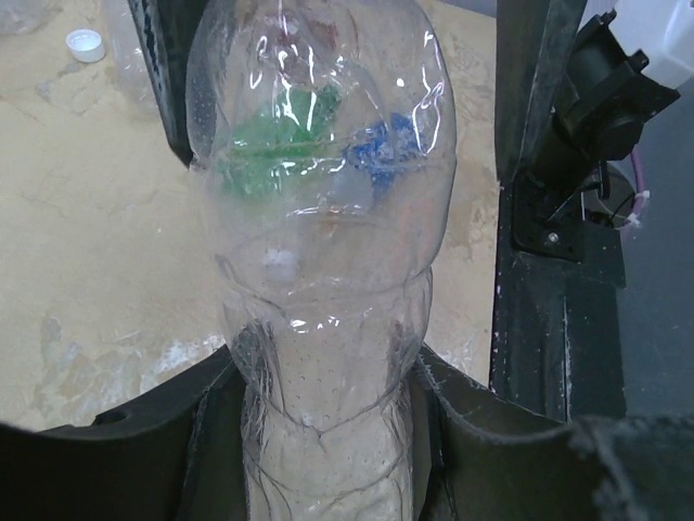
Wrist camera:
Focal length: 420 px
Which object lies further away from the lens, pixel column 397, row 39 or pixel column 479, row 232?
pixel column 479, row 232

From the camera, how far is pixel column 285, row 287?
73 mm

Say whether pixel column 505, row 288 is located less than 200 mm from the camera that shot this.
no

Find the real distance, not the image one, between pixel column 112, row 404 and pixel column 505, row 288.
323 mm

